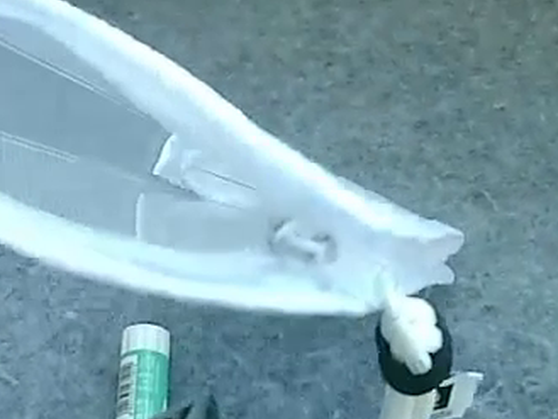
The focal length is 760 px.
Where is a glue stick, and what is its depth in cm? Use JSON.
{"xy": [139, 375], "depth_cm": 29.7}
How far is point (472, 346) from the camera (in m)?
0.293
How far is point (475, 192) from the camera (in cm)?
33.1
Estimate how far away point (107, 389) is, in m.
0.309
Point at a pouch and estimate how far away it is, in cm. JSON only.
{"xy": [106, 189], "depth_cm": 15.4}
